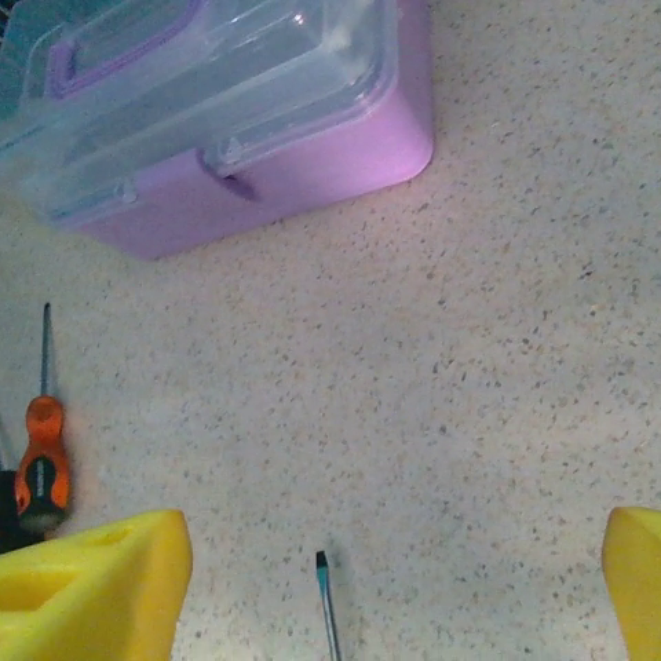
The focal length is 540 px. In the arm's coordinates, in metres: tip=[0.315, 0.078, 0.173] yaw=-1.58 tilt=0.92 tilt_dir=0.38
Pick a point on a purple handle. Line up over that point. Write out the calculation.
Purple handle: at (62, 81)
Where the gripper would land: (565, 539)
Error right in the image: about -0.216 m
Error up in the image: about 0.235 m
Image right, in the arm's axes = (cos(yaw), sin(yaw)) = (cos(-1.58), sin(-1.58)) = (-0.009, -1.000)
Image up, in the arm's axes = (-sin(yaw), cos(yaw)) = (1.000, -0.009)
Move = error right * image right + error up * image up = -0.216 * (-0.009, -1.000) + 0.235 * (1.000, -0.009) = (0.237, 0.214) m
Target = tip + move = (0.315, 0.078) + (0.237, 0.214) = (0.552, 0.292) m
Distance to move = sqrt(0.237^2 + 0.214^2) = 0.319 m
Lined up before the move (within 0.02 m)? 0.319 >= 0.02, so no
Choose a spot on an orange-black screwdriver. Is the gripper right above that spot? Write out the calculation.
Orange-black screwdriver: at (42, 478)
Where the gripper would land: (565, 539)
Error right in the image: about -0.335 m
Error up in the image: about 0.040 m
Image right, in the arm's axes = (cos(yaw), sin(yaw)) = (cos(-1.58), sin(-1.58)) = (-0.009, -1.000)
Image up, in the arm's axes = (-sin(yaw), cos(yaw)) = (1.000, -0.009)
Move = error right * image right + error up * image up = -0.335 * (-0.009, -1.000) + 0.040 * (1.000, -0.009) = (0.043, 0.335) m
Target = tip + move = (0.315, 0.078) + (0.043, 0.335) = (0.358, 0.413) m
Distance to move = sqrt(0.043^2 + 0.335^2) = 0.338 m
Lined up (within 0.02 m)? 0.338 >= 0.02, so no
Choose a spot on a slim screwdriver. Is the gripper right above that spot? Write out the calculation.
Slim screwdriver: at (7, 536)
Where the gripper would land: (565, 539)
Error right in the image: about -0.359 m
Error up in the image: about 0.003 m
Image right, in the arm's axes = (cos(yaw), sin(yaw)) = (cos(-1.58), sin(-1.58)) = (-0.009, -1.000)
Image up, in the arm's axes = (-sin(yaw), cos(yaw)) = (1.000, -0.009)
Move = error right * image right + error up * image up = -0.359 * (-0.009, -1.000) + 0.003 * (1.000, -0.009) = (0.006, 0.359) m
Target = tip + move = (0.315, 0.078) + (0.006, 0.359) = (0.321, 0.437) m
Distance to move = sqrt(0.006^2 + 0.359^2) = 0.359 m
Lined up (within 0.02 m)? 0.359 >= 0.02, so no
